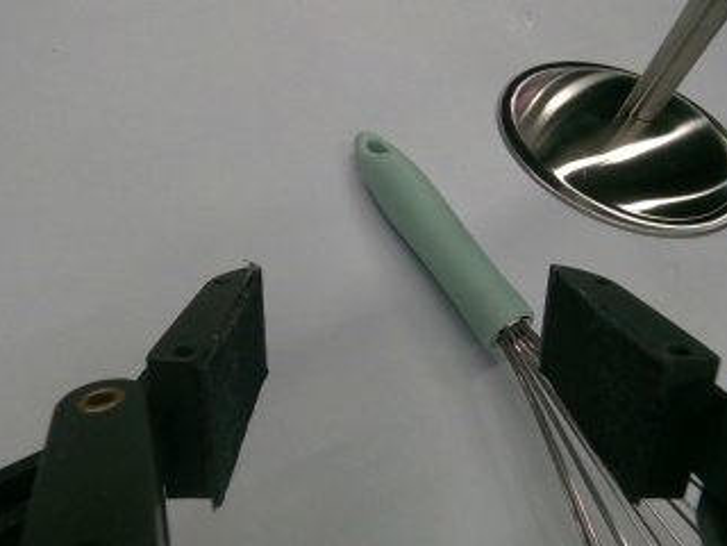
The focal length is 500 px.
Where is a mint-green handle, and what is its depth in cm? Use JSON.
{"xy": [491, 303], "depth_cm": 18.4}
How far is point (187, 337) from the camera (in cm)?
7.5
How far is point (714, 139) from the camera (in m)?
0.28
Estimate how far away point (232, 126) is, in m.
0.26
